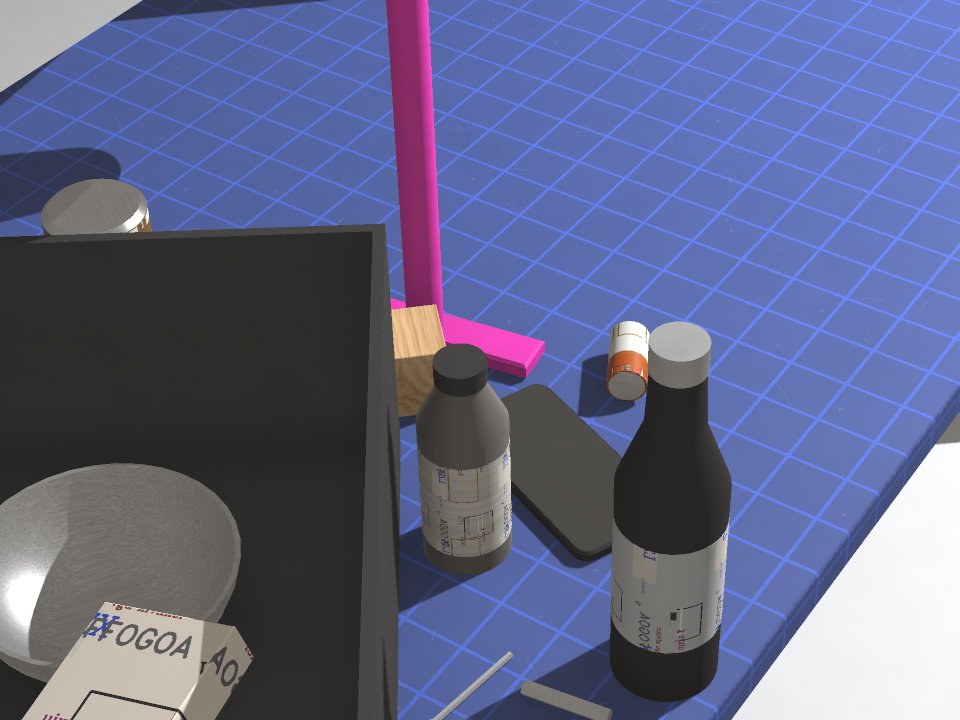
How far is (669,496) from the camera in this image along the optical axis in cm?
98.3

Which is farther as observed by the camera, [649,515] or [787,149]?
[787,149]

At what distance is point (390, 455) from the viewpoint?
1.099 meters

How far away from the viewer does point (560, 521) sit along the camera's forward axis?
1.173 m

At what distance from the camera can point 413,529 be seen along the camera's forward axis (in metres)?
1.183

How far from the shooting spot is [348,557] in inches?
45.77

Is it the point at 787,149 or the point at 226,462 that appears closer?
the point at 226,462

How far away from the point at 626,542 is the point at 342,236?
25.2 cm

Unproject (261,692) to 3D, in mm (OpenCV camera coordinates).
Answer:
(-120, 183, 1086)

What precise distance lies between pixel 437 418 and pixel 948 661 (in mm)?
1015

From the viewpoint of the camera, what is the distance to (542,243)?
1395 mm

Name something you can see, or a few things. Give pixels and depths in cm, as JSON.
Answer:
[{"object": "battery", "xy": [628, 361], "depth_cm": 125.5}, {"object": "phone", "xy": [562, 471], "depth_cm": 120.6}]

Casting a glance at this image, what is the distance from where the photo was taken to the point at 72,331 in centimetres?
116.9

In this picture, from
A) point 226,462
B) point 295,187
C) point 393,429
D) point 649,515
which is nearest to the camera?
point 649,515

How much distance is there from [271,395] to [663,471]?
0.316 meters

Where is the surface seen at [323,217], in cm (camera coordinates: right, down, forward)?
(-11.3, -10.3, 142.5)

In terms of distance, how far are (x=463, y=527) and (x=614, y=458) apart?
0.130m

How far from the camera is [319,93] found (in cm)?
155.0
